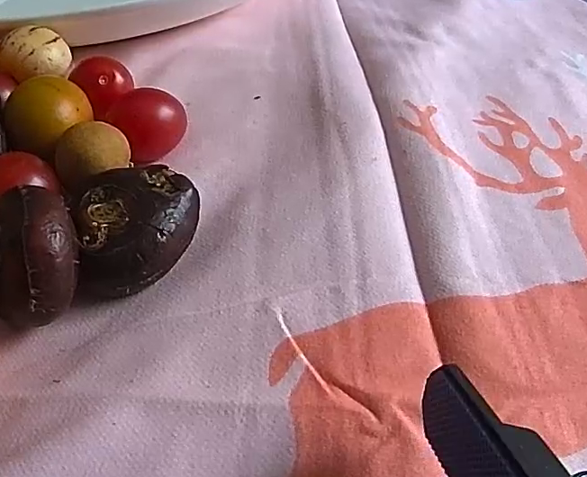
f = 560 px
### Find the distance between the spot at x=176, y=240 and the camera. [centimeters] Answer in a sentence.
Looking through the camera, the spot at x=176, y=240 is about 16.2 cm away.

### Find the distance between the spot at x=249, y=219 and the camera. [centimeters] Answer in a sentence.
Looking through the camera, the spot at x=249, y=219 is about 18.5 cm away.

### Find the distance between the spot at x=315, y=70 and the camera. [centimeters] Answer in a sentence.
Looking through the camera, the spot at x=315, y=70 is about 25.4 cm away.

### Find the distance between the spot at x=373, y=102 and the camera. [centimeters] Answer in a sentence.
Looking through the camera, the spot at x=373, y=102 is about 23.3 cm away.

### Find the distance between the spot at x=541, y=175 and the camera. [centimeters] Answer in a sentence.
Looking through the camera, the spot at x=541, y=175 is about 20.6 cm away.

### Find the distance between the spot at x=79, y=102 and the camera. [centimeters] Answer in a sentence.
Looking through the camera, the spot at x=79, y=102 is about 19.3 cm away.

